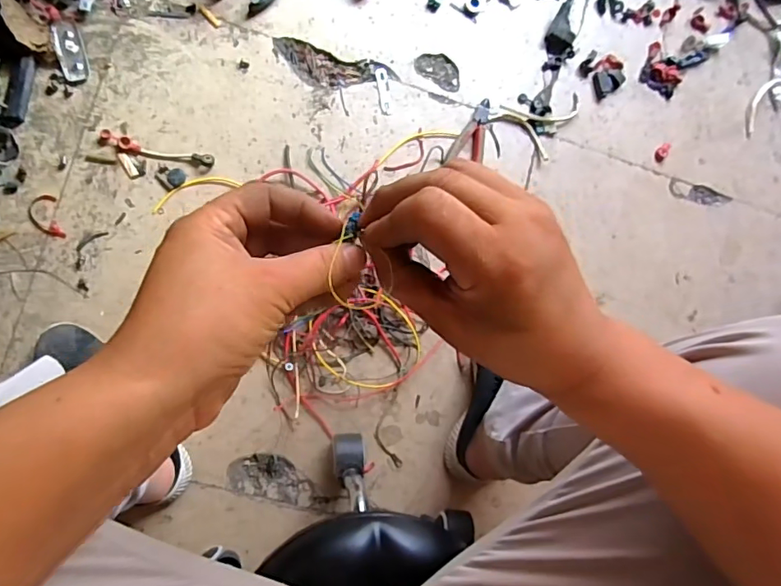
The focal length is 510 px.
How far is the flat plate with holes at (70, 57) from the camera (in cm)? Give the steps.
Edges: (60, 20), (80, 84)
Actual size ≈ 8.5 cm
Size in the image = √((80 - 60)² + (84 - 20)²) = 67 px
Distance from the camera = focal length × actual size / size in the image = 510 × 8.5 / 67 = 64.7 cm
